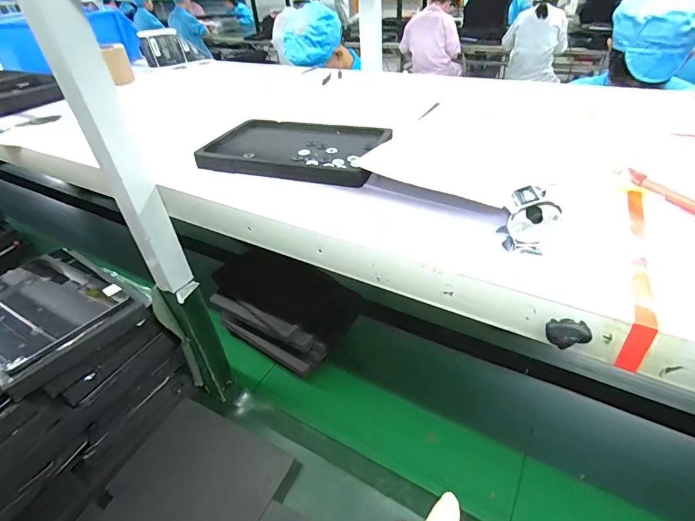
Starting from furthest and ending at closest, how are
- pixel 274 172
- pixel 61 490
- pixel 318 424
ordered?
pixel 318 424, pixel 61 490, pixel 274 172

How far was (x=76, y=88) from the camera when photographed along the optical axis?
0.41 meters

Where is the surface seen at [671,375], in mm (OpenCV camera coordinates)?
(238, 84, 282)

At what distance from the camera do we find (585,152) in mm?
515

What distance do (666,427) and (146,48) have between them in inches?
62.08

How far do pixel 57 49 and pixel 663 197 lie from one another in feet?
2.08

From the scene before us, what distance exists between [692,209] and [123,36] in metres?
1.53

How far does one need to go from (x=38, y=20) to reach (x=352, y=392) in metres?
0.73

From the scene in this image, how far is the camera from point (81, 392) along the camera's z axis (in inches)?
22.23

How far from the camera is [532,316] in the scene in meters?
0.32

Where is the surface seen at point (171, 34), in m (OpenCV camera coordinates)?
(-0.527, -0.678, 1.148)

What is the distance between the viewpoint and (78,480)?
620mm

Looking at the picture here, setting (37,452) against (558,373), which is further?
(558,373)

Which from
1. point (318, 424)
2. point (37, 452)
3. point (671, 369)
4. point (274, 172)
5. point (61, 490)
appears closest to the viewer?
point (671, 369)

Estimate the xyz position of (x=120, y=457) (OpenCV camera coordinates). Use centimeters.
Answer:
(-39.9, 34.6, 67.3)

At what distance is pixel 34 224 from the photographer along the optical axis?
1.25 m

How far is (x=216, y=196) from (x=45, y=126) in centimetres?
57.2

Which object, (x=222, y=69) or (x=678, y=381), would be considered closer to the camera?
(x=678, y=381)

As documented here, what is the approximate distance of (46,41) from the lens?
15.03 inches

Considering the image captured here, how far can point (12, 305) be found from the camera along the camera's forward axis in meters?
0.68

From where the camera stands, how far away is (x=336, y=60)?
4.557 ft

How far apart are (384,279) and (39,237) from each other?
4.648 ft

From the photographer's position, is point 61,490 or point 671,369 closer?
point 671,369
